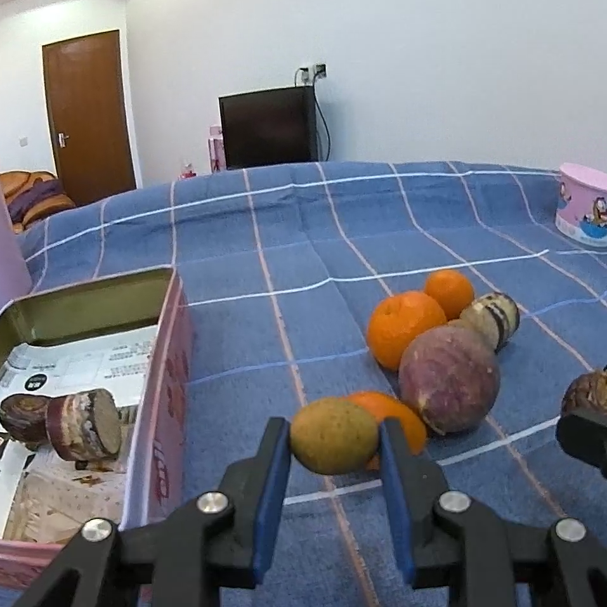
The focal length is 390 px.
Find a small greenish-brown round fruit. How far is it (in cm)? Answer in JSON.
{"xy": [335, 436], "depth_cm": 10.6}
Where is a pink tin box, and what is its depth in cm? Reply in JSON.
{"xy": [145, 296], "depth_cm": 24.9}
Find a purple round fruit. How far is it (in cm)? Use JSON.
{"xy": [448, 373], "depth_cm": 16.0}
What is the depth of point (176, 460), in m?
0.158
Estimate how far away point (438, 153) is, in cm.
127.2
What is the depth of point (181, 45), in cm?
216.5
